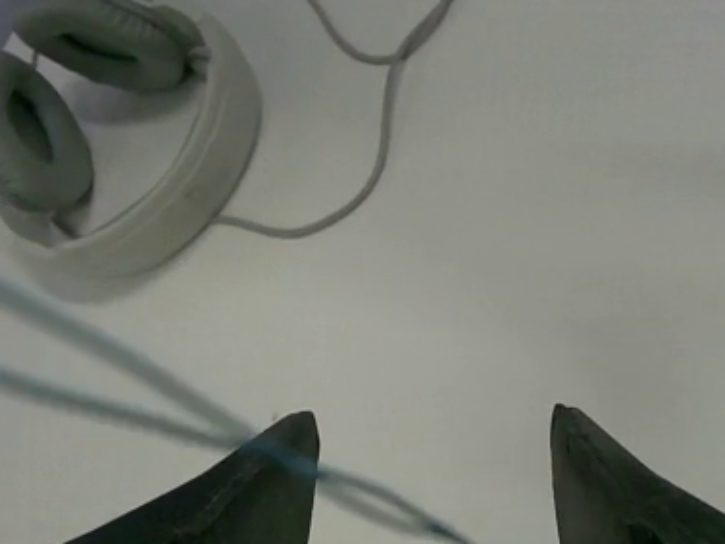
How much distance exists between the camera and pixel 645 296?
0.307 m

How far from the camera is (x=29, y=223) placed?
0.497m

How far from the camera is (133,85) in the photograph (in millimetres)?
536

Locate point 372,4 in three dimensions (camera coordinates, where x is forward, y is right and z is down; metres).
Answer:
(0.474, 0.007, -0.161)

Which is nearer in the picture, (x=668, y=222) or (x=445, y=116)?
(x=668, y=222)

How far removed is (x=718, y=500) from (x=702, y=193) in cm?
13.0

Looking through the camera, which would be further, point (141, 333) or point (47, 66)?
point (47, 66)

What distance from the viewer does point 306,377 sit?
0.382 metres

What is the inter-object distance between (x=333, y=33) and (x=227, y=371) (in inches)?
8.46

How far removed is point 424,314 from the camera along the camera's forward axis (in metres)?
0.361

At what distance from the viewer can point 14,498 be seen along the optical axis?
1.495ft

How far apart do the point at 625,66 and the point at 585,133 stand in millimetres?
40

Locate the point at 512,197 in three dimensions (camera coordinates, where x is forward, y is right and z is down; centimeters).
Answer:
(36.3, 7.2, -3.6)

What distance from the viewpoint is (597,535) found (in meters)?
0.103

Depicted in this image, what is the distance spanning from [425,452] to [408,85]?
208mm

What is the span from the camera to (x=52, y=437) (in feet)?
1.508

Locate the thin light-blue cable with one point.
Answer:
[131, 404]

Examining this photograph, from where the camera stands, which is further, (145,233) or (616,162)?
(145,233)
